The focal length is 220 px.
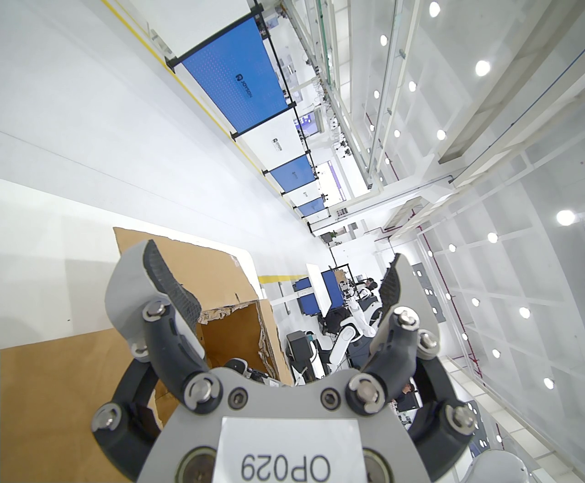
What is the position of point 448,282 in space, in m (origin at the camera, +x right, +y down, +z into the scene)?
(5.642, 1.215, 7.338)

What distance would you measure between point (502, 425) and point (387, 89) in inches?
360.64

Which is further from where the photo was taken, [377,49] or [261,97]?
[377,49]

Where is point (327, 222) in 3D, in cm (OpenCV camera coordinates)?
(143.7, -80.3, 720.5)

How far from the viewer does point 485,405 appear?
228.34 inches

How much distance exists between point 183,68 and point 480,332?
9356 millimetres

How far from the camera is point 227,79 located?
104.29 inches

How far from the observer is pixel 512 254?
4312 millimetres

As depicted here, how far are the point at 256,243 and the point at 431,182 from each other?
16.018ft

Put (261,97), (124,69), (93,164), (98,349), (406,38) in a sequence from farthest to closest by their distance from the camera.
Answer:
(406,38) → (261,97) → (124,69) → (93,164) → (98,349)

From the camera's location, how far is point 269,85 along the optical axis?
9.436ft

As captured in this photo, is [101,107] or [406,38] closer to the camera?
[101,107]

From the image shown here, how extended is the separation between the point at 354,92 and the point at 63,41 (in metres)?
8.18

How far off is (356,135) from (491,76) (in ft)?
15.39

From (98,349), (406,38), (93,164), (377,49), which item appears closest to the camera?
(98,349)

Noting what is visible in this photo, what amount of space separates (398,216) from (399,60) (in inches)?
175.81

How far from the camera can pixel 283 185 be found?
5.43 meters

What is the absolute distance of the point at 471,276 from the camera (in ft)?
19.61

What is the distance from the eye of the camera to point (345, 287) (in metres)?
3.63

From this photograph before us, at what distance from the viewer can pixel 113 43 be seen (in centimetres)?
152.4

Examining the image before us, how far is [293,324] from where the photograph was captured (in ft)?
10.78

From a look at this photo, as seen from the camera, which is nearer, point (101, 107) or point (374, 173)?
point (101, 107)

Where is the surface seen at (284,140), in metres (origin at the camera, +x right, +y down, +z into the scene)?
(0.014, -1.943, 3.953)
